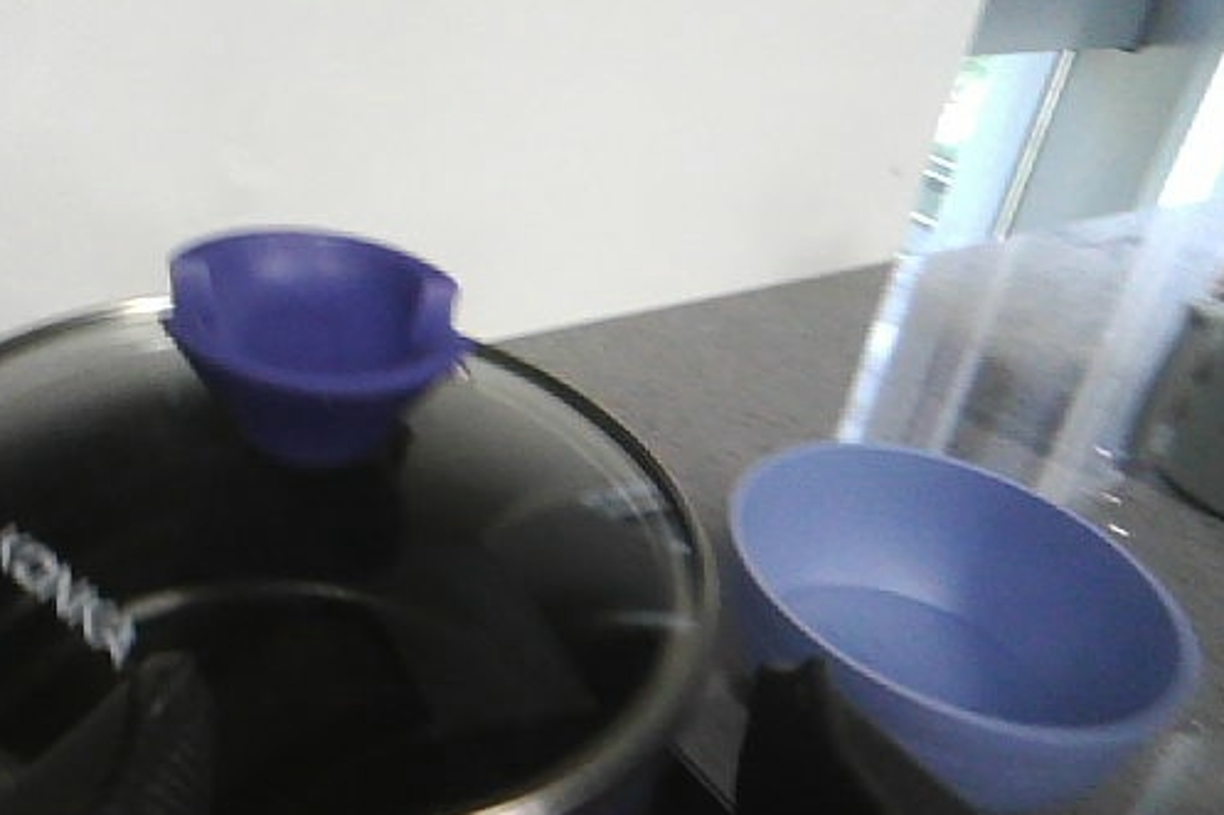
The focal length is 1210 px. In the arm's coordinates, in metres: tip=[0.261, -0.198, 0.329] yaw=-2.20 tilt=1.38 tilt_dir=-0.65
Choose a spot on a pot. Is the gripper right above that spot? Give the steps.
Pot: pixel (444, 619)
Where the gripper would land: below the image
Error right in the image ≈ 0.002 m
Error up in the image ≈ 0.082 m
Image right, in the arm's axes = (cos(yaw), sin(yaw)) = (cos(-2.20), sin(-2.20)) = (-0.589, -0.808)
Image up, in the arm's axes = (-sin(yaw), cos(yaw)) = (0.808, -0.589)
Move = error right × image right + error up × image up = 0.002 × (-0.589, -0.808) + 0.082 × (0.808, -0.589) = (0.065, -0.050) m
New position = tip + move = (0.261, -0.198) + (0.065, -0.050) = (0.326, -0.248) m
Distance to move = √(0.065² + (-0.050)²) = 0.082 m
Lined up (within 0.02 m)? 0.082 ≥ 0.02, so no
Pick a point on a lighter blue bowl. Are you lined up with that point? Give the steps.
Lighter blue bowl: pixel (969, 614)
Where the gripper would land: below the image
Error right in the image ≈ 0.216 m
Error up in the image ≈ 0.266 m
Image right, in the arm's axes = (cos(yaw), sin(yaw)) = (cos(-2.20), sin(-2.20)) = (-0.589, -0.808)
Image up, in the arm's axes = (-sin(yaw), cos(yaw)) = (0.808, -0.589)
Move = error right × image right + error up × image up = 0.216 × (-0.589, -0.808) + 0.266 × (0.808, -0.589) = (0.088, -0.331) m
New position = tip + move = (0.261, -0.198) + (0.088, -0.331) = (0.349, -0.529) m
Distance to move = √(0.088² + (-0.331)²) = 0.342 m
Lined up (within 0.02 m)? 0.342 ≥ 0.02, so no
